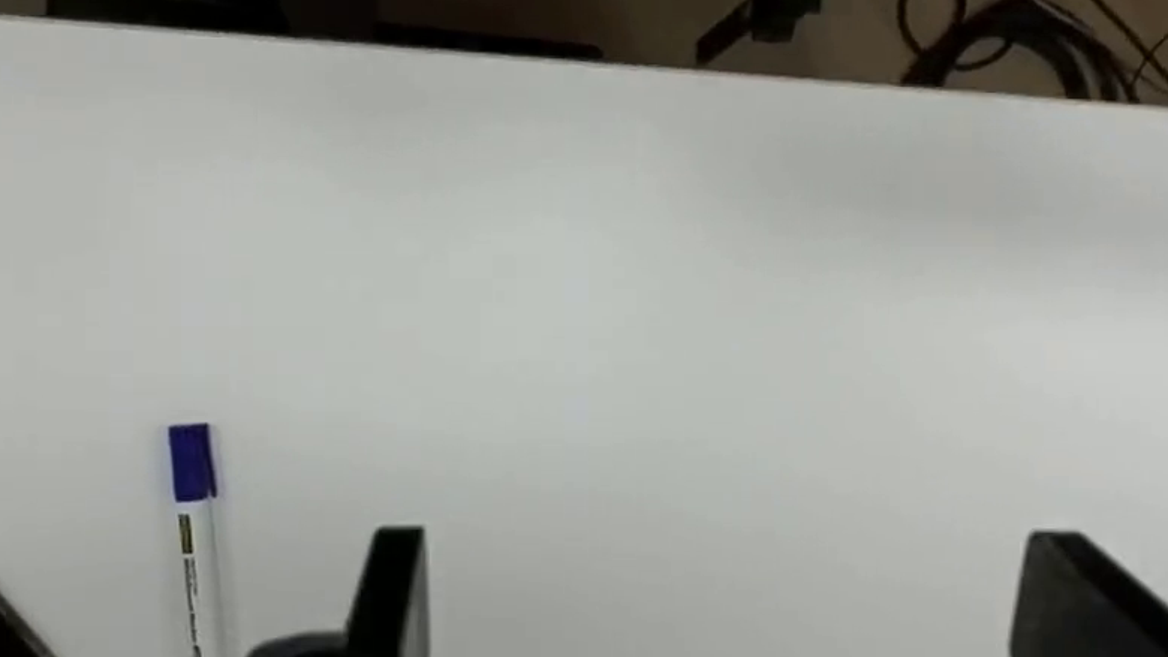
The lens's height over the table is 55.7 centimeters.
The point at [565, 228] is 0.0 centimeters above the table.
